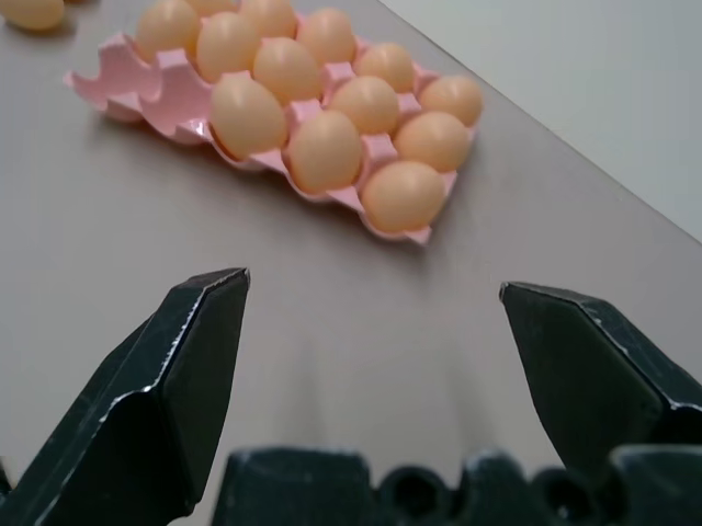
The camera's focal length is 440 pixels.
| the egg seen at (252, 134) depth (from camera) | 23 cm |
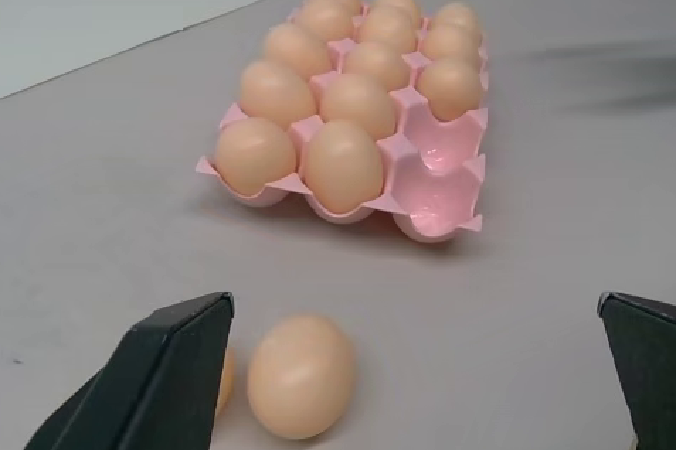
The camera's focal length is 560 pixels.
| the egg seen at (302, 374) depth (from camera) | 18 cm |
